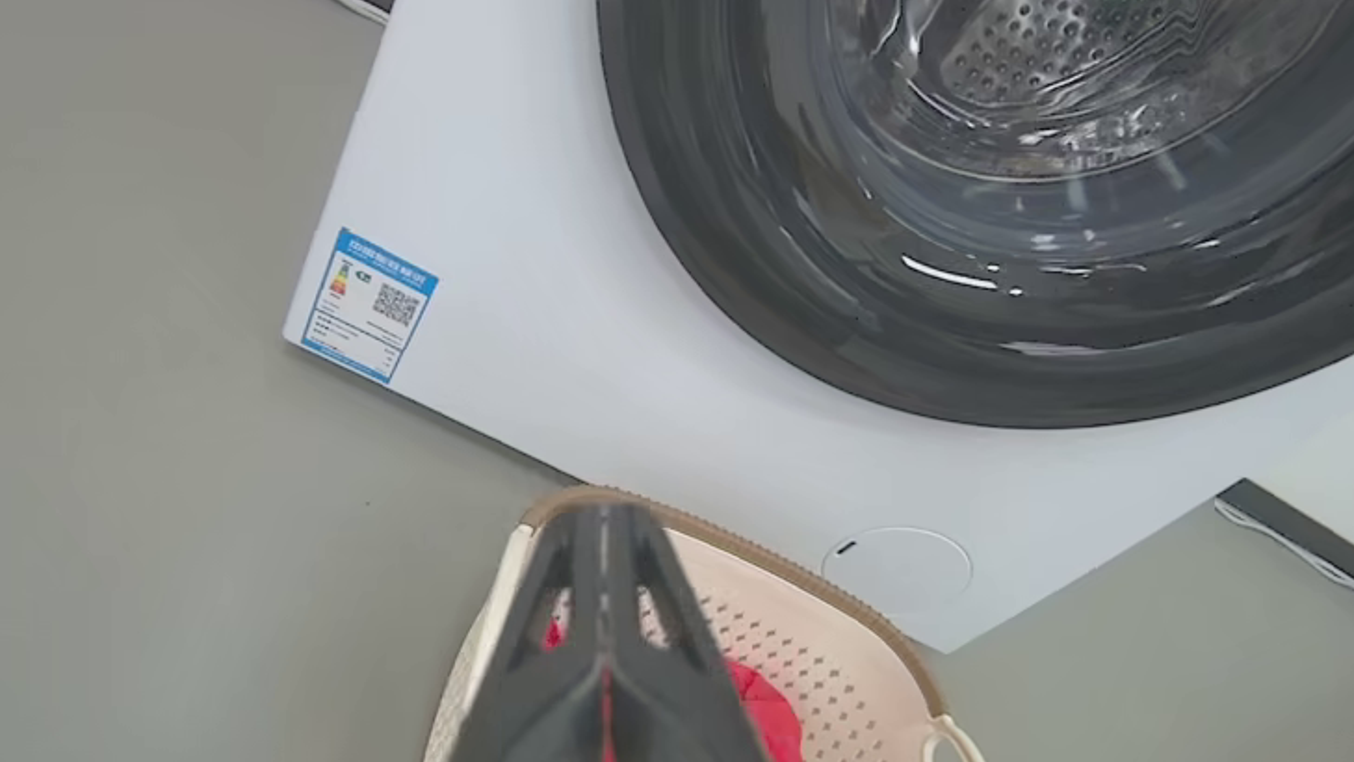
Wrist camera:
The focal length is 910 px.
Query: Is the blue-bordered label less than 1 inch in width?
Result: no
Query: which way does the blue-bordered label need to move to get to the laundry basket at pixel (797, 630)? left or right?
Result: right
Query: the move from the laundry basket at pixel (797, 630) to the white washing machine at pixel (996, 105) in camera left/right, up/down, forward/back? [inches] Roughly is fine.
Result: right 4 inches, up 13 inches, back 4 inches
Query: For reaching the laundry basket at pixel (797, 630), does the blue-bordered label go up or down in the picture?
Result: down
